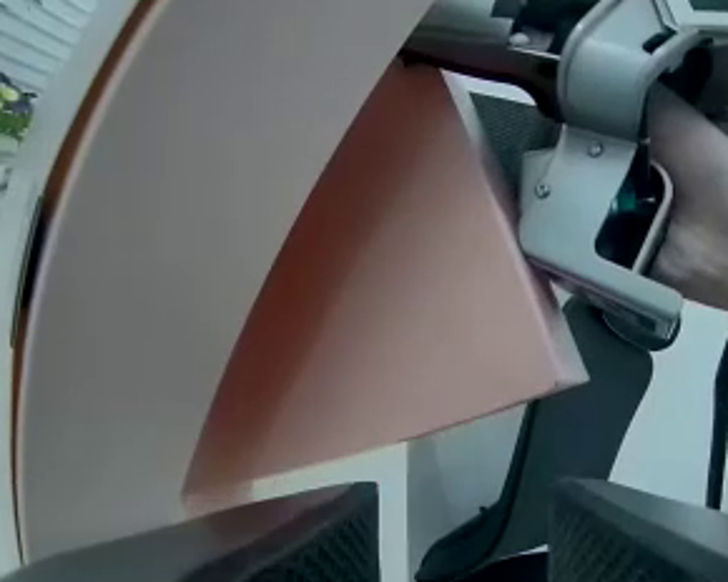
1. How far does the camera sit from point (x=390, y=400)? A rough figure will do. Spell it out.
One hundred thirty-nine millimetres
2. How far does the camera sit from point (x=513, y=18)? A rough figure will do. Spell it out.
One hundred twenty millimetres
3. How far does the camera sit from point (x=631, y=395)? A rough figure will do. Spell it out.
Six hundred ninety-seven millimetres
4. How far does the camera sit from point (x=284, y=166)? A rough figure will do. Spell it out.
One hundred nine millimetres
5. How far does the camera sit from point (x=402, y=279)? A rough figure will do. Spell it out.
One hundred forty-five millimetres
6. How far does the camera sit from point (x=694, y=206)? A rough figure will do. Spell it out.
One hundred millimetres
